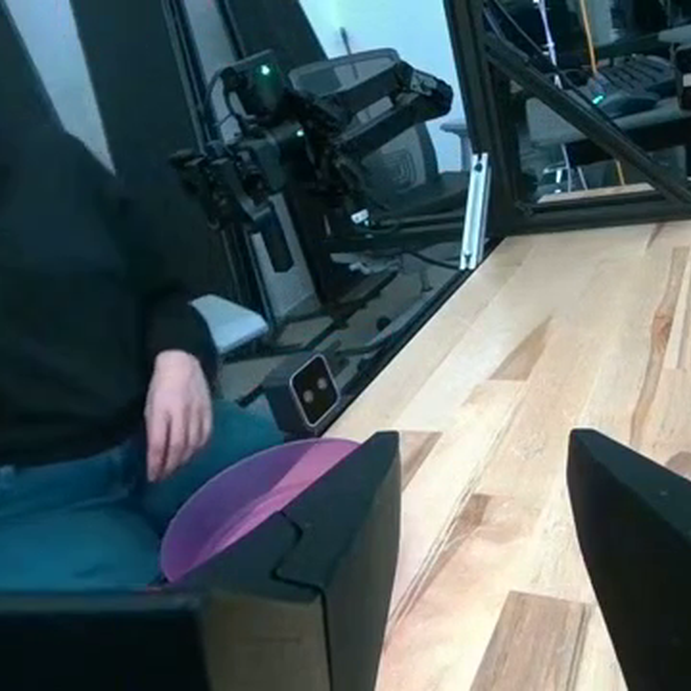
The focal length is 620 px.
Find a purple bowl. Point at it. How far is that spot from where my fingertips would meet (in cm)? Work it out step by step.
Where the fingertips would meet: pixel (497, 456), depth ≈ 10.9 cm
Purple bowl: pixel (262, 482), depth ≈ 36.7 cm
Forward = object depth − fingertip depth = 36.7 − 10.9 = 25.8 cm
Right of the fingertips ≈ -11.4 cm
Down from the fingertips ≈ 6.0 cm
Straight-line distance = √(forward² + right² + down²) = √(25.8² + (-11.4)² + 6.0²) = 28.8 cm
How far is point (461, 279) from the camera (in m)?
0.700
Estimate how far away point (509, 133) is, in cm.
76.9
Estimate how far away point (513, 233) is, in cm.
80.7
